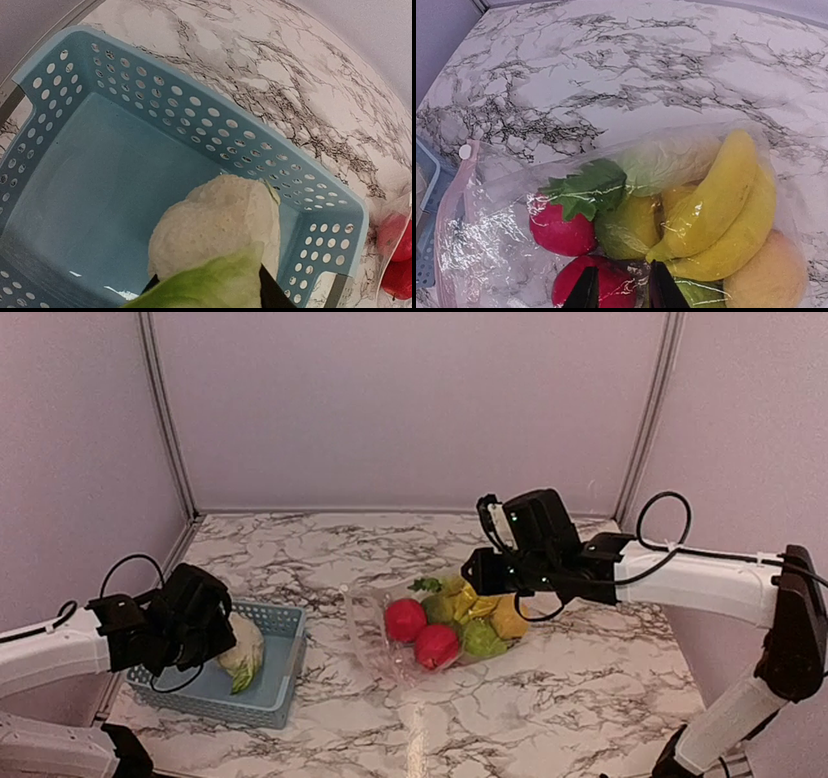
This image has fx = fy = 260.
Tell me the distance from the viewpoint to the green pear at (627, 228). Report lengths in cm. Answer: 20.1 centimetres
Tell me the distance from the viewpoint to the orange fruit at (766, 281). Report lengths in cm. Answer: 14.9 centimetres
Q: lateral offset of the green pear at (627, 228) from the end effector's fingertips. Report lengths in cm. Answer: Right: 0.6 centimetres
Estimate how far the orange fruit at (766, 281) sits to the left or right of the gripper tips. Report lengths in cm. Answer: Right: 10.6 centimetres
